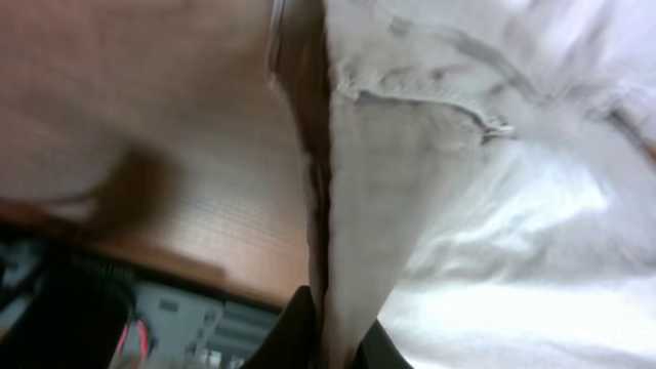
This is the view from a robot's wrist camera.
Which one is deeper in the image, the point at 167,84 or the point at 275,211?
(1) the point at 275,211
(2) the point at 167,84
1
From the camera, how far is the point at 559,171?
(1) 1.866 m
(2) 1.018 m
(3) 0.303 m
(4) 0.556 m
3
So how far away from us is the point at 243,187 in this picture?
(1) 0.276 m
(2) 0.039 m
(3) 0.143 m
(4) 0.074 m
1
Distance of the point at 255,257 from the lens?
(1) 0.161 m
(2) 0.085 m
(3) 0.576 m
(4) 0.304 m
4
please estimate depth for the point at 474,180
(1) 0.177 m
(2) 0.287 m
2
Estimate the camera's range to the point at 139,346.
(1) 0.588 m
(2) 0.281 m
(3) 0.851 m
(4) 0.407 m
2
